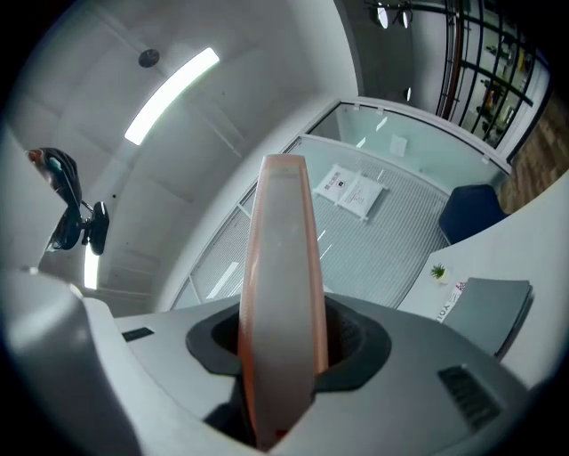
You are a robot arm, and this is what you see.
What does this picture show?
It shows a wide-angle, tilted view of a white room with a pale, orange-edged gripper part in front, a glass partition, a dark blue chair and a small green plant on a white surface.

How much distance lies between the point at column 341, row 211 and the point at pixel column 283, row 286, point to point in m?
I get 0.961 m.

How far do you reckon the point at column 188, row 193 is from the point at column 272, row 207 in m?
About 2.361 m, straight-line.

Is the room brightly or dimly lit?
Brightly lit

Quick one: depth of the point at column 342, row 213 in m?
0.929 m from the camera.

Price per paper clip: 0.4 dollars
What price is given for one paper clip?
0.4 dollars

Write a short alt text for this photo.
A tilted fisheye view of a bright white room with a gripper part in the foreground.

